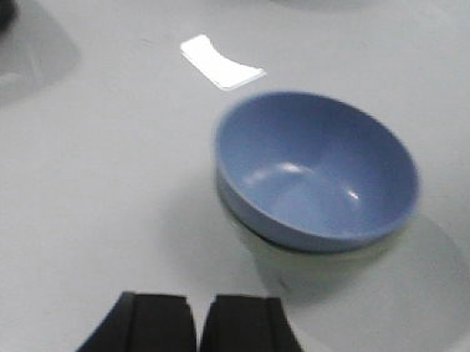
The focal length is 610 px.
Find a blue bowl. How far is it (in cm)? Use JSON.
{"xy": [315, 173], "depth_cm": 45.1}
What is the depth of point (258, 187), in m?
0.44
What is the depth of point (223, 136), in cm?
40.9
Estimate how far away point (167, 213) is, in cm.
46.3
